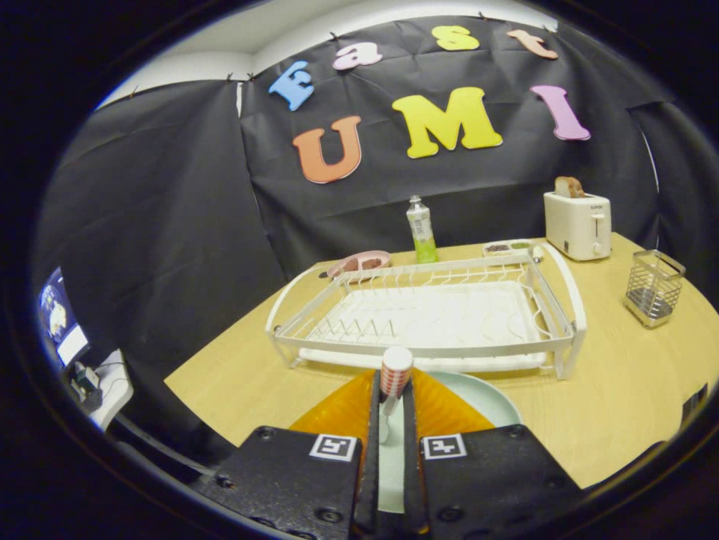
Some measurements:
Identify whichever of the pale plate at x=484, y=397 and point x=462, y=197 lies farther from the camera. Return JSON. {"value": "point x=462, y=197"}
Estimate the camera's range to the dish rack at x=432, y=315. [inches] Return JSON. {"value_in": 15.4}
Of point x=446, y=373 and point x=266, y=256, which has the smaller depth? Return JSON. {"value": "point x=446, y=373"}
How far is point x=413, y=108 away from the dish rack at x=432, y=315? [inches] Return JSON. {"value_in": 32.2}
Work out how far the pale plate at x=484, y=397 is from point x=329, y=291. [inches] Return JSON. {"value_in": 13.9}
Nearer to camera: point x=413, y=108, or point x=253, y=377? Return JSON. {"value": "point x=253, y=377"}
